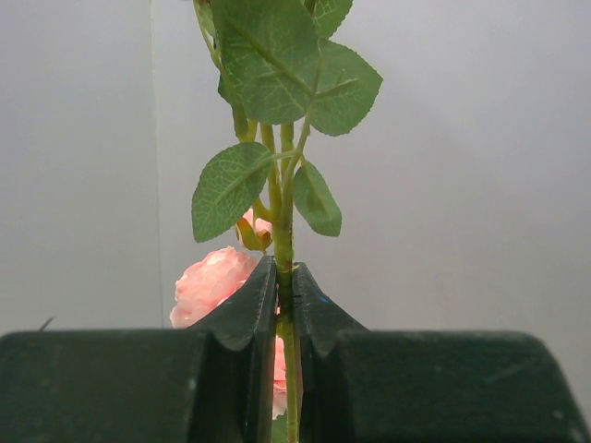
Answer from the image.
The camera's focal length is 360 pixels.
Measured from the camera, the closer of the point at (388, 303) and the point at (25, 245) is the point at (25, 245).
Checking the point at (174, 211) against the point at (95, 250), the farther from the camera turns out to be the point at (174, 211).
The distance of the point at (391, 275) from the point at (442, 187) is about 154 mm.
The estimated depth of the point at (391, 275) from the camera is 571 mm.
Seen from the camera, the point at (442, 187) lies at a depth of 527 mm.
The distance from the point at (563, 173) to the point at (388, 303) is 302 mm.
The depth of the point at (563, 173) is 480 mm.
